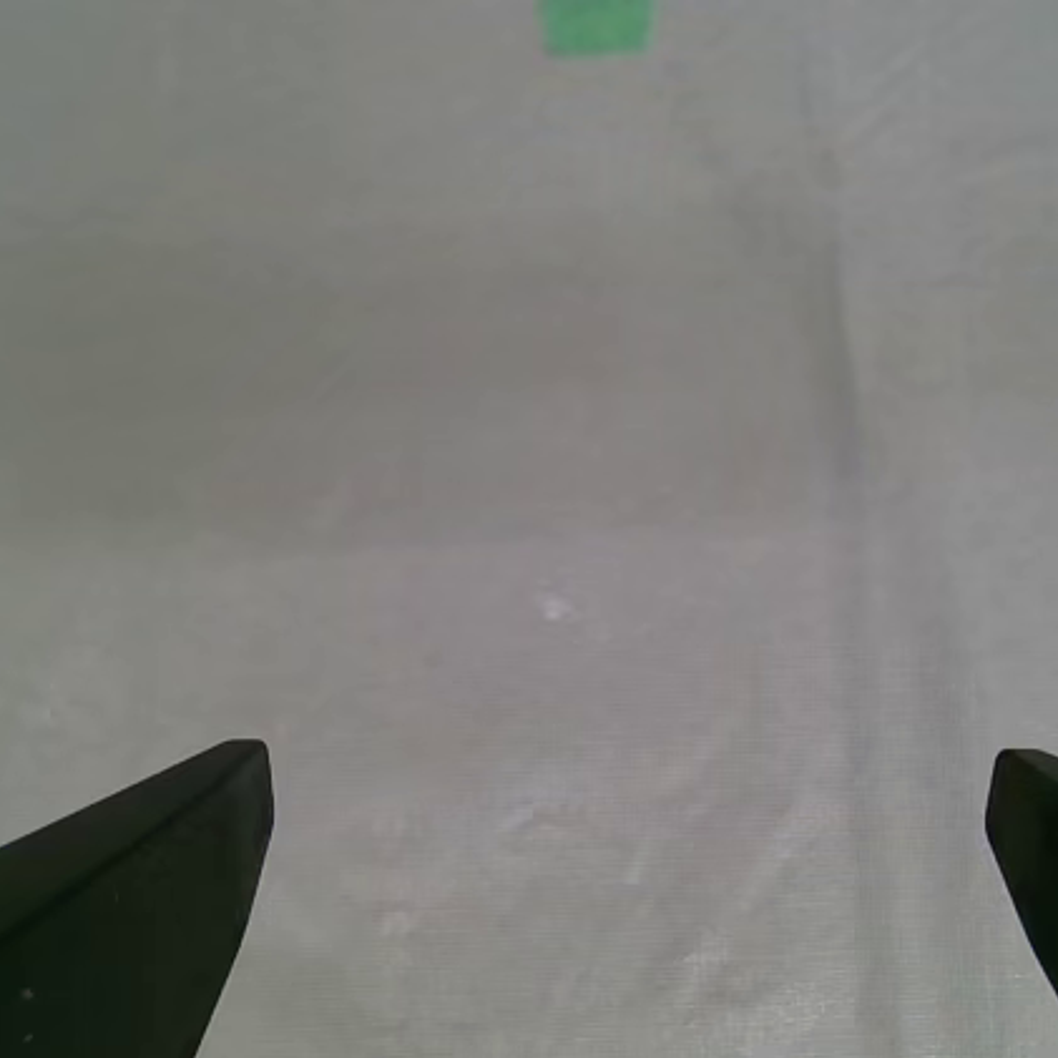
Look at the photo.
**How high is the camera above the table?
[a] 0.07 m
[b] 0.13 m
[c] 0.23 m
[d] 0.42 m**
c

